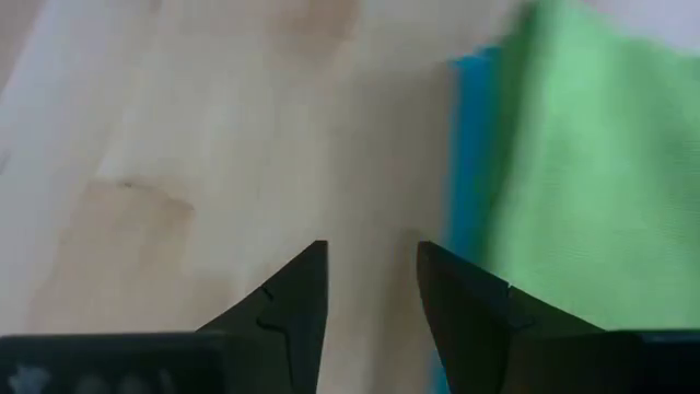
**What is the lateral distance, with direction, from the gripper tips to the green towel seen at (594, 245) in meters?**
0.083 metres right

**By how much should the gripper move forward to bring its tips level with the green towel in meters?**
about 0.024 metres

